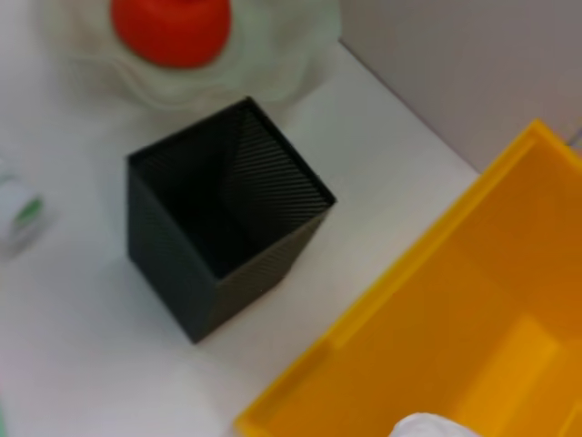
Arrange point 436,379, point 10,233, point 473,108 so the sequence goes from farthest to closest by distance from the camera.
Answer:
point 473,108, point 436,379, point 10,233

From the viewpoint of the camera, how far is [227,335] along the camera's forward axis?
1.082 feet

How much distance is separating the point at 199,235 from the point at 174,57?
12.9 cm

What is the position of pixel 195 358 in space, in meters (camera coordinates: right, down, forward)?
(-0.059, 0.080, 0.319)

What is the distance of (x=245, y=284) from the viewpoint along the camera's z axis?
10.38 inches

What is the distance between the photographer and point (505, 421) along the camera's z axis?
13.73 inches

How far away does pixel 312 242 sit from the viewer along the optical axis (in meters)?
0.37

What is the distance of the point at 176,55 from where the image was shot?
0.38 meters

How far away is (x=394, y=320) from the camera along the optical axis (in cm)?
35.8

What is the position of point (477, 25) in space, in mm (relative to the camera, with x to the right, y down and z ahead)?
(120, -129, 370)

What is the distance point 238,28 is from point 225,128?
184mm

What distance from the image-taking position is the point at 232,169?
0.32 metres

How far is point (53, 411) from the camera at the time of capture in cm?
28.8

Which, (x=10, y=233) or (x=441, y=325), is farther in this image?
(x=441, y=325)

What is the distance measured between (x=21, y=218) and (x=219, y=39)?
188mm

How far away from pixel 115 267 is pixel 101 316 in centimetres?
3.1

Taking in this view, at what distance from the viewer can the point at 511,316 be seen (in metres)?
0.38

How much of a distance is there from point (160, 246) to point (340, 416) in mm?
149

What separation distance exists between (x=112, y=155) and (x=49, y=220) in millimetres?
59

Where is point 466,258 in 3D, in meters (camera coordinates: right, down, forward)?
(0.119, 0.027, 0.388)

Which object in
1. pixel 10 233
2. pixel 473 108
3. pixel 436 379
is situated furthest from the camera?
pixel 473 108

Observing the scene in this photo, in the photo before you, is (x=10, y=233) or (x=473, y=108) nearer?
(x=10, y=233)
